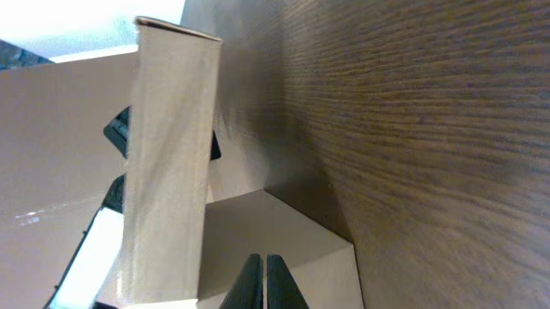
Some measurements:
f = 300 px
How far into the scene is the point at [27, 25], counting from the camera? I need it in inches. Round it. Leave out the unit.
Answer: 22
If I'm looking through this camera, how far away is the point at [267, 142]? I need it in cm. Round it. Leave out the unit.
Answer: 30
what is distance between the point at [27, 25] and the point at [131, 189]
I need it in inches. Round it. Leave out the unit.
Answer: 25
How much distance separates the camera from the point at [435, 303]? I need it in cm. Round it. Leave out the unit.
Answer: 13
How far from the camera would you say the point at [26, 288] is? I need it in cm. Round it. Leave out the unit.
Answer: 80
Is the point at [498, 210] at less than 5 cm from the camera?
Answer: no
